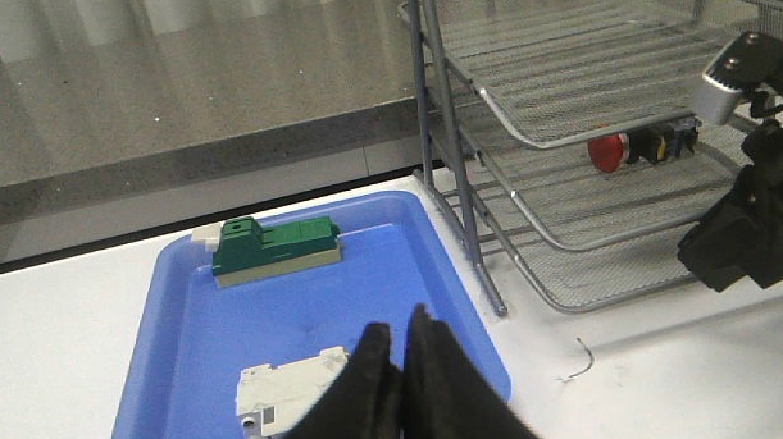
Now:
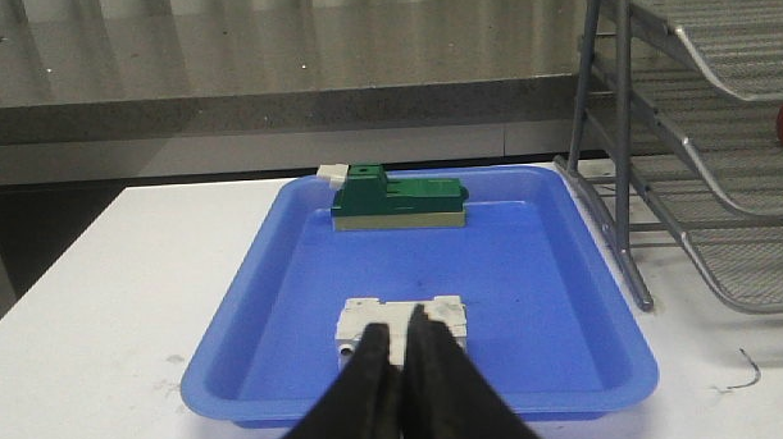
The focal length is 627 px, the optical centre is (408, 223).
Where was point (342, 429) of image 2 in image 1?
on the gripper
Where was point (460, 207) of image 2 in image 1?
[334, 244]
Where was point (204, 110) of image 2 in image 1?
[62, 187]
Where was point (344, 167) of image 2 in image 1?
[216, 227]
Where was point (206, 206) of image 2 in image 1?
[85, 283]
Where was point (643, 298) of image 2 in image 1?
[498, 306]
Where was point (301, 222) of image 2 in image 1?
[185, 284]
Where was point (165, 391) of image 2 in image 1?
out of view
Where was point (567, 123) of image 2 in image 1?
[418, 138]
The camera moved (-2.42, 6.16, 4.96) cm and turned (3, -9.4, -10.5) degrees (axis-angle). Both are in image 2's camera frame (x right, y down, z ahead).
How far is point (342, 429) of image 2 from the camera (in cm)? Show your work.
Same point in image 1: it moves with the camera, so can't triangulate
Estimated depth: about 8.0 cm
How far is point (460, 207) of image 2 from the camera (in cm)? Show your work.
Same point in image 1: (334, 244)
Lens distortion: small
Corrected for the turn = (334, 244) rotated by (-3, 9.4, 10.5) degrees = (431, 272)
Disparity in y = 272 - 207 = 65 px
Pixels from centre = 272 - 223 = 49 px
Depth = (focal length * move down - pixels from centre * move ahead) / disparity = (627 * 6.16 - 49 * 4.96) / 65 = (3862.32 - 243.04) / 65 = 3619.28 / 65 = 55.7 cm
